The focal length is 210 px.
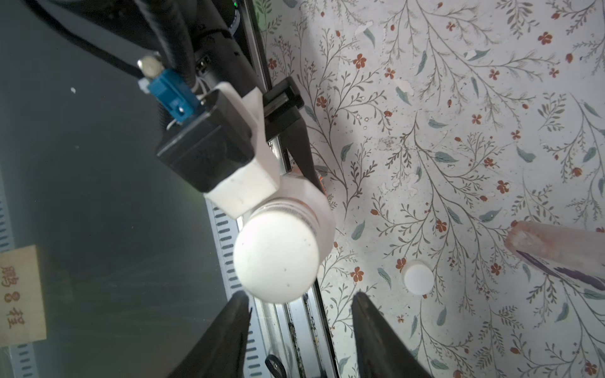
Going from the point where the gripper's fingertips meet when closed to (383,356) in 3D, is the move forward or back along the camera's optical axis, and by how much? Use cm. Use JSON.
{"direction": "back", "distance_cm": 3.3}

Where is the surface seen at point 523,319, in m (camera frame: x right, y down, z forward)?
(0.299, 0.168, 0.283)

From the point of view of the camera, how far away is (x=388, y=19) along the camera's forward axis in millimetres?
307

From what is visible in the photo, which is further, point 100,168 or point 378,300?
point 100,168

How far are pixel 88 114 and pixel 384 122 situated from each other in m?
0.47

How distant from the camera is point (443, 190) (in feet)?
0.97

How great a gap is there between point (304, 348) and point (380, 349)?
297 mm

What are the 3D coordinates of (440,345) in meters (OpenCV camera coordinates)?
(0.193, 0.206, 0.290)

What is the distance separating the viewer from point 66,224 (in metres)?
0.34

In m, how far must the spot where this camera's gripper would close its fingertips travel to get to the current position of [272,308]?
0.25

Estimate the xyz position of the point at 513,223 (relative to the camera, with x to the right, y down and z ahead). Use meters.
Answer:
(0.290, 0.049, 0.286)

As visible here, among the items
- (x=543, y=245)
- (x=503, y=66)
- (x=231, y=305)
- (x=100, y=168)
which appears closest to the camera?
(x=231, y=305)

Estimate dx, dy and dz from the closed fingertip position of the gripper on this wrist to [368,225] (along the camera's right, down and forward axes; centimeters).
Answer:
(9.7, 0.3, 20.7)

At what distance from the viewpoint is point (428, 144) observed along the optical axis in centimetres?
29.8

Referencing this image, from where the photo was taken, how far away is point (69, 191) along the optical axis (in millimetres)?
342

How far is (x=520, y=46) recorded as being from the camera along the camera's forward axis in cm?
29.1

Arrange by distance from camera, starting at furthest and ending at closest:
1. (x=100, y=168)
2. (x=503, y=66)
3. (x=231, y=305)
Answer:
(x=100, y=168)
(x=503, y=66)
(x=231, y=305)

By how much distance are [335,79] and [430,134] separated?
15.4 cm

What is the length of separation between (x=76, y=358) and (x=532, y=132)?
74.7 cm

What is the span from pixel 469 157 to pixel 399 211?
11.8 centimetres

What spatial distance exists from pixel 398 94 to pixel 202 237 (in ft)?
1.15

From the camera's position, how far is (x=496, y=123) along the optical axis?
0.954ft

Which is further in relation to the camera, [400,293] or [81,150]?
[81,150]

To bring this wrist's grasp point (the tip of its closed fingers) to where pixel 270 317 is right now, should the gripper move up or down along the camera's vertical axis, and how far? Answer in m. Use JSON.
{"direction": "down", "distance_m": 0.130}

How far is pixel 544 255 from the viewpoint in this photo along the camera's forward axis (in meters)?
0.26

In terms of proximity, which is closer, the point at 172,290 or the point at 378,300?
the point at 378,300

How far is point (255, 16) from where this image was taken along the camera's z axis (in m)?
0.32
